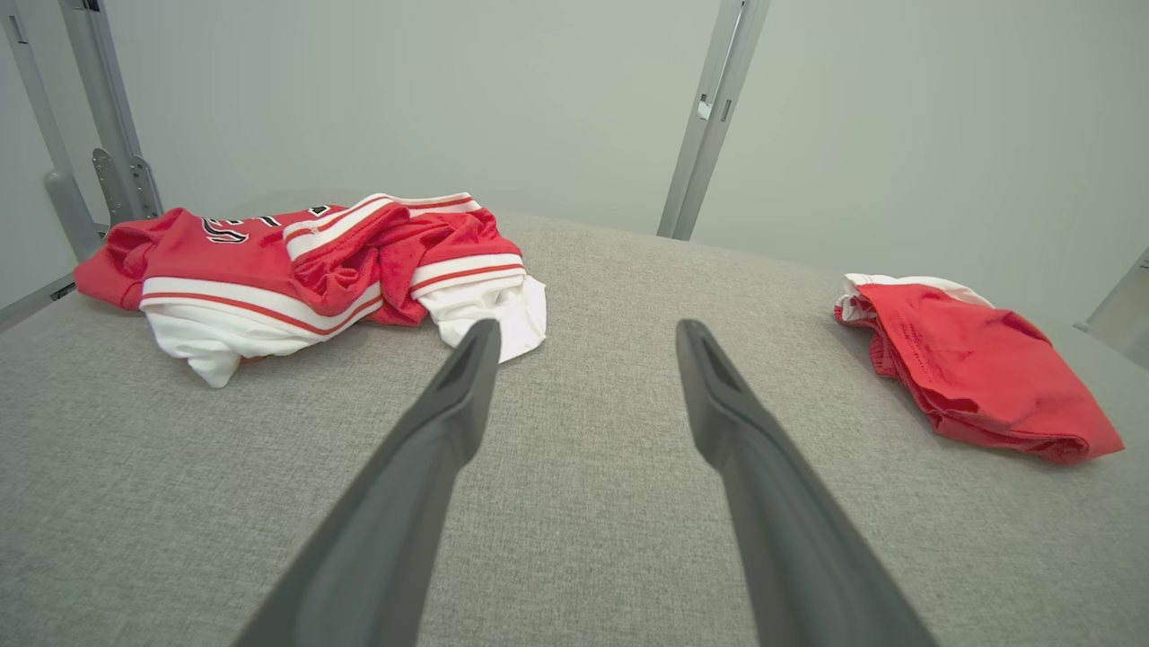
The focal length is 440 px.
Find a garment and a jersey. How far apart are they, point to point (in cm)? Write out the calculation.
Garment: pixel (978, 368), depth ≈ 29.7 cm
Jersey: pixel (270, 261), depth ≈ 25.5 cm
Difference in the image plane ≈ 46.9 cm
Depth difference = 29.7 − 25.5 = 4.2 cm
Distance = √(difference in the image plane² + depth difference²) = √(46.9² + 4.2²) = 47.1 cm
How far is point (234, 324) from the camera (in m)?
0.221
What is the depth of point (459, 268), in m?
0.288
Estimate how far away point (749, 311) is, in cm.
37.3
